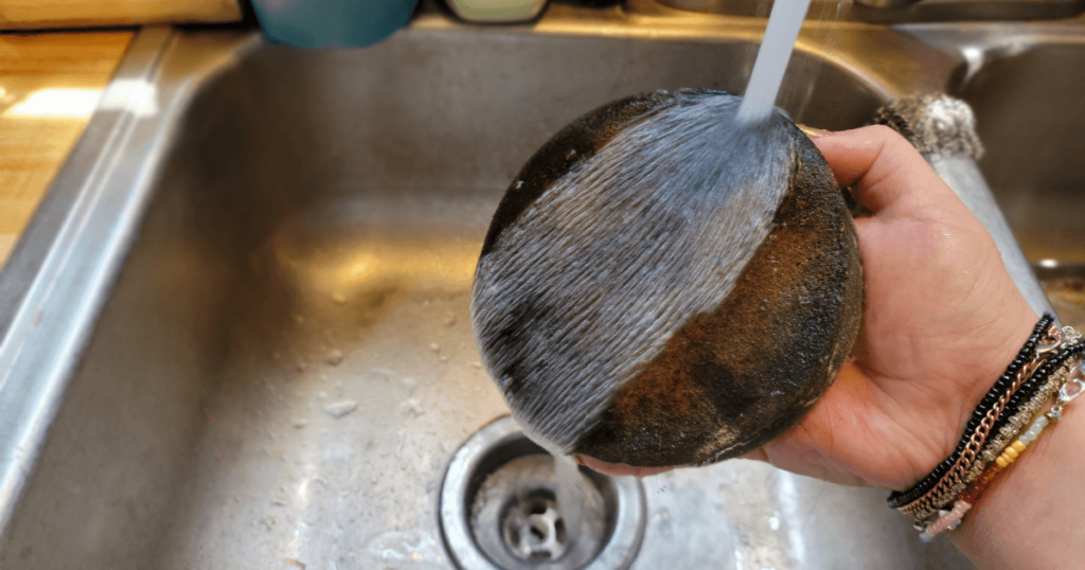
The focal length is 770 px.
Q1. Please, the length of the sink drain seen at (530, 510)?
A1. ~0.112m

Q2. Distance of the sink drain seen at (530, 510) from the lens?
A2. ~0.436m

